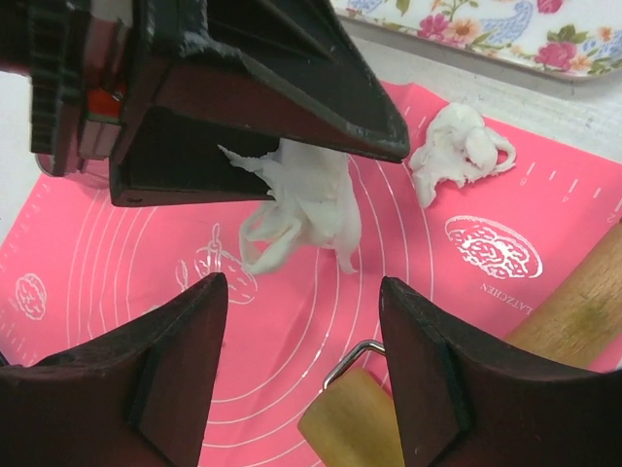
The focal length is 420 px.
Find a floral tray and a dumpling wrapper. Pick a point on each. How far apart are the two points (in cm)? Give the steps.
Floral tray: at (567, 38), depth ~ 19.9 cm
Dumpling wrapper: at (309, 216), depth ~ 15.8 cm
Difference across the image ~ 15.0 cm
Depth difference = 19.9 - 15.8 = 4.1 cm
Total distance = sqrt(difference across the image**2 + depth difference**2) = sqrt(15.0**2 + 4.1**2) = 15.6 cm
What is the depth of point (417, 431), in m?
0.098
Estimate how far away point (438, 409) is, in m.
0.082
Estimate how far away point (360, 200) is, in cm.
22.8
